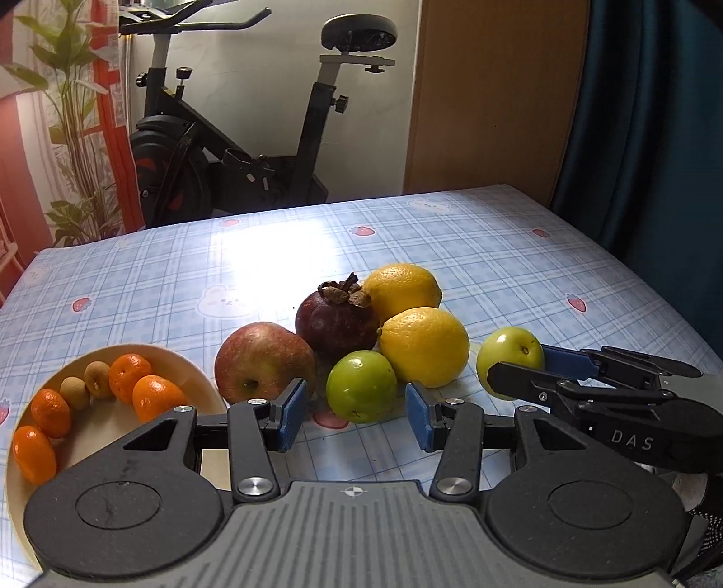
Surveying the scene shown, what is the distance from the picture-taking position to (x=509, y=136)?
1.759 feet

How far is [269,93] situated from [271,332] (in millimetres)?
1209

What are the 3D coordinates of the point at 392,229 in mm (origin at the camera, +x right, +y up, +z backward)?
(49, 97, -419)

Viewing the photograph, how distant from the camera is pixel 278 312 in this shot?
0.972 feet

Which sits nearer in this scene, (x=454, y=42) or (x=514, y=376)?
(x=514, y=376)

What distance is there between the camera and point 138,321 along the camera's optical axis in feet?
0.91

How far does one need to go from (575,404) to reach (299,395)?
0.414 ft

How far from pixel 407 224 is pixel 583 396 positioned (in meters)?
0.34

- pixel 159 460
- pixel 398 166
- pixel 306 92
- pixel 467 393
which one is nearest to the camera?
pixel 159 460

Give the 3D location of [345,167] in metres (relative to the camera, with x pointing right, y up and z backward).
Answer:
(-0.034, 0.535, -1.220)

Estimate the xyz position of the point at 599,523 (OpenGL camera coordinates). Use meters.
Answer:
(0.045, -0.039, -0.039)

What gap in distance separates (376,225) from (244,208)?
2.617 feet

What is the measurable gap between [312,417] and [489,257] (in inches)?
11.19

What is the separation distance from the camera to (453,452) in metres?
0.07

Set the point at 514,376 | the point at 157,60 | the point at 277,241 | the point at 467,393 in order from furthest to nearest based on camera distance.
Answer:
the point at 157,60 → the point at 277,241 → the point at 467,393 → the point at 514,376

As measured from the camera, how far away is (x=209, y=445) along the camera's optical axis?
3.55 inches

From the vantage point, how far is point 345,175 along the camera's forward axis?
1.24m

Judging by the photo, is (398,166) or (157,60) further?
(398,166)

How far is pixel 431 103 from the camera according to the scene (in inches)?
20.51

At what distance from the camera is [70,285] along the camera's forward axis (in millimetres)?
313

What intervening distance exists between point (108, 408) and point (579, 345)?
0.42 metres

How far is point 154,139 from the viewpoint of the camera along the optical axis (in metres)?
0.88

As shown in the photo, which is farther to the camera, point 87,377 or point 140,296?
point 140,296
